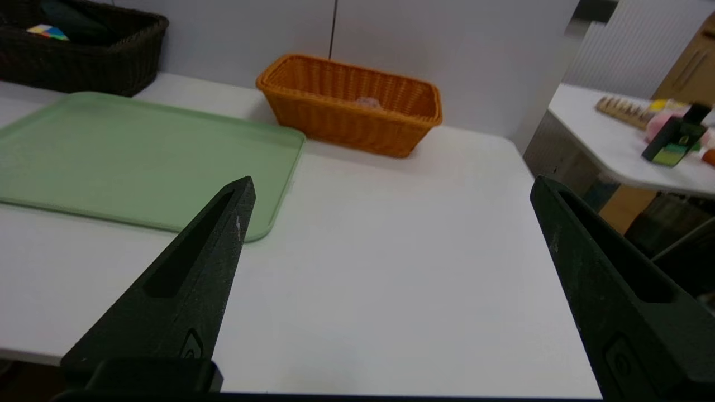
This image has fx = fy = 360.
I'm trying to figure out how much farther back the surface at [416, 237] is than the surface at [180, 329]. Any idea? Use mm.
385 mm.
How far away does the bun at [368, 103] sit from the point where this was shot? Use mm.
588 mm.
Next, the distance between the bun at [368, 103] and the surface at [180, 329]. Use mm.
553 mm.
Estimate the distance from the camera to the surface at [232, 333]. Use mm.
314 mm.
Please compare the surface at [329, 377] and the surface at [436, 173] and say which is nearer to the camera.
The surface at [329, 377].
